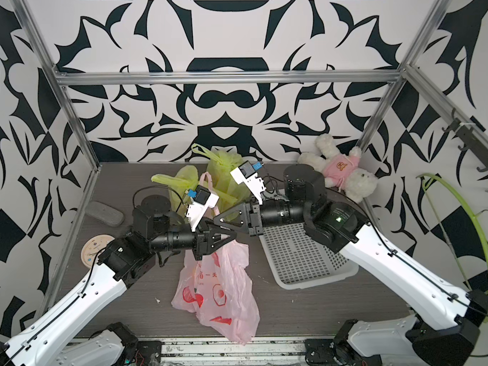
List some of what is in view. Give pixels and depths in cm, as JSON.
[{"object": "grey oval stone", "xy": [112, 217], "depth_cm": 100.8}]
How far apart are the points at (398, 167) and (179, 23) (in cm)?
89.6
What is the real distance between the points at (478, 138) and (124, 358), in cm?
101.1
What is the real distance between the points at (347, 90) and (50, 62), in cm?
104.9
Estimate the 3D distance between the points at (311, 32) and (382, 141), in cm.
51.8
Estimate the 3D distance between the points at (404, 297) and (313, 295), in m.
0.45
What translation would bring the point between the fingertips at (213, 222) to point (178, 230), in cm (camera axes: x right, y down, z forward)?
-7.2, 1.5, -1.7
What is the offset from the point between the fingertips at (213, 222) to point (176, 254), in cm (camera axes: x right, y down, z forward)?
-8.2, 7.5, 3.2
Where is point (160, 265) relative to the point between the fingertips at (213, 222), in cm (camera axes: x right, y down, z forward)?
-11.3, 9.2, 0.2
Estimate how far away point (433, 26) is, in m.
0.81
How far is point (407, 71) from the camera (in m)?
0.91
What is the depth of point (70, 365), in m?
0.50
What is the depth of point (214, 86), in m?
1.00
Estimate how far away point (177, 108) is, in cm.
106.8
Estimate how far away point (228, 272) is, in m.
0.63
